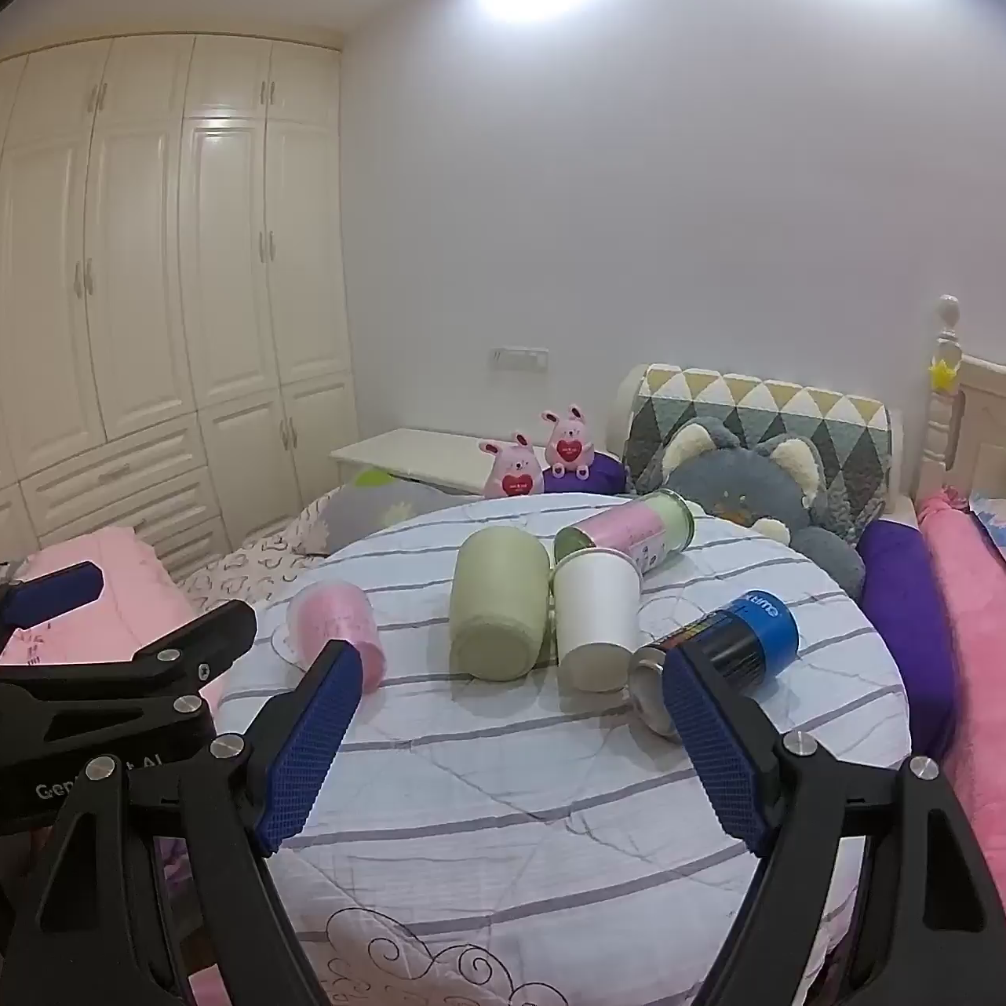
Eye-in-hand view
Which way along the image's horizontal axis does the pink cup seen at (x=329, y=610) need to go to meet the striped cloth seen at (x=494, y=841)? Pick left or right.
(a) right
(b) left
a
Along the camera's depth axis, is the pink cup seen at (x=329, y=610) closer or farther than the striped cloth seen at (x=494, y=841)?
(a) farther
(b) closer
a
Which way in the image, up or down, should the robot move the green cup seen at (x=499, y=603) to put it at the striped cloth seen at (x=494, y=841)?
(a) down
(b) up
a
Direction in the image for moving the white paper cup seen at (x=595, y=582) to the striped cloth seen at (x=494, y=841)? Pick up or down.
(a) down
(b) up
a
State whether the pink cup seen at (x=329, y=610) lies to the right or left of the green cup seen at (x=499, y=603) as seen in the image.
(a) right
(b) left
b
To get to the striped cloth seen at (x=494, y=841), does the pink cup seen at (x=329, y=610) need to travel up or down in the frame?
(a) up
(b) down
b
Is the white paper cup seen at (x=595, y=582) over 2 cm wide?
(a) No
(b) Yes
b
